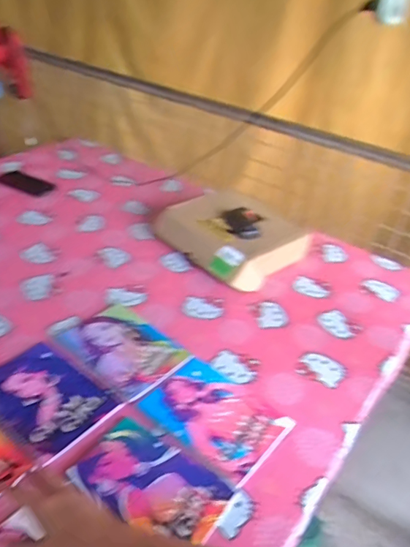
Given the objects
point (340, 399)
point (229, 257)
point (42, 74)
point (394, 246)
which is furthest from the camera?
point (42, 74)

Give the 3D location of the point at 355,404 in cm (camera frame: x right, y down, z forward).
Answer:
(25.3, 22.0, 81.6)

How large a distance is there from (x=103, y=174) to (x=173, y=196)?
21.9cm

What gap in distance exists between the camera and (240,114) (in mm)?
1349

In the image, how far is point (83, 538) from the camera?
17.06 inches

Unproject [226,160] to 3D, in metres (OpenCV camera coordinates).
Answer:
(0.069, -0.355, 1.517)

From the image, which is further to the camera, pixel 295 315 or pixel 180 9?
pixel 180 9

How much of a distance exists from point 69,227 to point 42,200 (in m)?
0.157

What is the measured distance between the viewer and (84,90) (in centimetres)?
202.9

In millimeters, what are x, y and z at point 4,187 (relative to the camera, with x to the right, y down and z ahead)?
(-569, -243, 1354)

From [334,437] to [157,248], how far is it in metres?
0.610

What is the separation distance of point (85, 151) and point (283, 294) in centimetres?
85.0

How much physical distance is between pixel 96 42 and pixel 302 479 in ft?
6.444

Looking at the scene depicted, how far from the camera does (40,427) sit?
697mm

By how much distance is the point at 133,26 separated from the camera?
6.326ft

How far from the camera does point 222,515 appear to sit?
2.028 feet

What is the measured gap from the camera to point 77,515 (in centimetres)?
43.8

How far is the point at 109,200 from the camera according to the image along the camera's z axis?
1.291m

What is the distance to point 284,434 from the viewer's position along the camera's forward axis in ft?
2.410

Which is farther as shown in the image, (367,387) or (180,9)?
(180,9)

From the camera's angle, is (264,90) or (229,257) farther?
(264,90)

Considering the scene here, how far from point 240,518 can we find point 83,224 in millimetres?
815

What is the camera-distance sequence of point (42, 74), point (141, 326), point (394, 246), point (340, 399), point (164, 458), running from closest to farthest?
1. point (164, 458)
2. point (340, 399)
3. point (141, 326)
4. point (394, 246)
5. point (42, 74)
